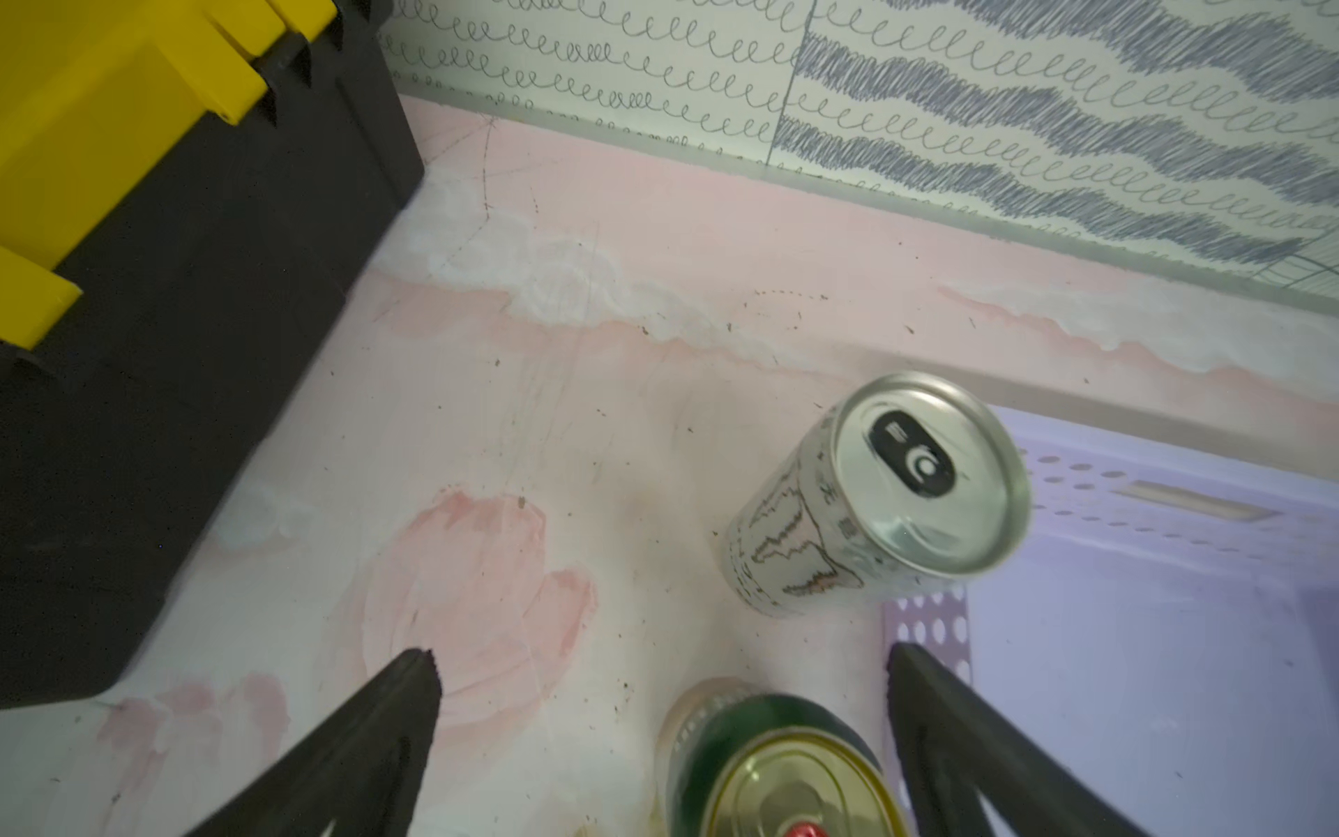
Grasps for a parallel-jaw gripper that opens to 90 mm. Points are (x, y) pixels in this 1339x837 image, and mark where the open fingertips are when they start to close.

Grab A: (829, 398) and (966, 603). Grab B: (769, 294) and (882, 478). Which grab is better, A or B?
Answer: A

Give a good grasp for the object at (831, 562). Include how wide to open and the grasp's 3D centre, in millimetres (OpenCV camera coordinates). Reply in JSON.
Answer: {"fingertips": [[808, 400], [955, 623]], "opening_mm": 76, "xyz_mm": [70, 29, 152]}

